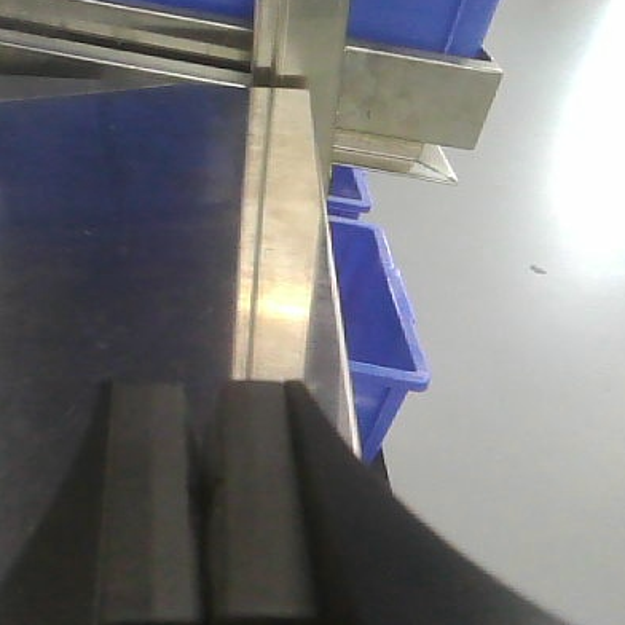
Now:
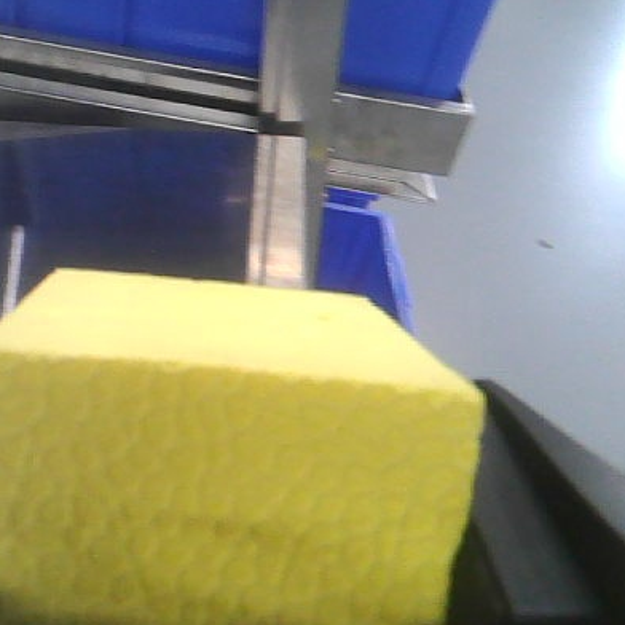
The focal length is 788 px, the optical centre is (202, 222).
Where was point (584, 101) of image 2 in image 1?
[562, 129]
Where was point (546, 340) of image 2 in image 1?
[547, 368]
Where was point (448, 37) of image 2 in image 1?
out of view
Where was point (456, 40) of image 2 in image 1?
out of view
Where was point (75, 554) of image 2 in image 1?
out of view
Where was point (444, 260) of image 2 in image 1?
[432, 286]
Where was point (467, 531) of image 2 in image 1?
out of view
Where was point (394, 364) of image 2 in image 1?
out of view
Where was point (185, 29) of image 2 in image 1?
out of view
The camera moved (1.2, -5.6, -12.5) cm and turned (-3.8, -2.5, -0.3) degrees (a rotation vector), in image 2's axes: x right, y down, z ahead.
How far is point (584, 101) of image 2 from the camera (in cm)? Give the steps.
Same point in image 1: (562, 129)
Lens distortion: small
Without the rotation = (562, 129) rotated by (3.8, 2.5, 0.3) degrees = (609, 75)
Parallax in y = 75 - 101 = -26 px
Pixels from centre = 75 - 222 = -147 px
Depth = (focal length * move down - pixels from centre * move ahead) / parallax = (788 * (-5.6) - (-147) * (-12.5)) / (-26) = (-4412.8 - 1837.5) / (-26) = -6250.3 / (-26) = 240.4 cm
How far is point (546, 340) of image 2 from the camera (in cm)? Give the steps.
Same point in image 1: (547, 368)
Lens distortion: small
Without the rotation = (547, 368) rotated by (3.8, 2.5, 0.3) degrees = (584, 319)
Parallax in x = 584 - 546 = 38 px
Pixels from centre = 584 - 202 = 382 px
Depth = (focal length * move right - pixels from centre * move ahead) / parallax = (788 * 1.2 - 382 * (-12.5)) / 38 = (945.6 - (-4775)) / 38 = 5720.6 / 38 = 150.5 cm
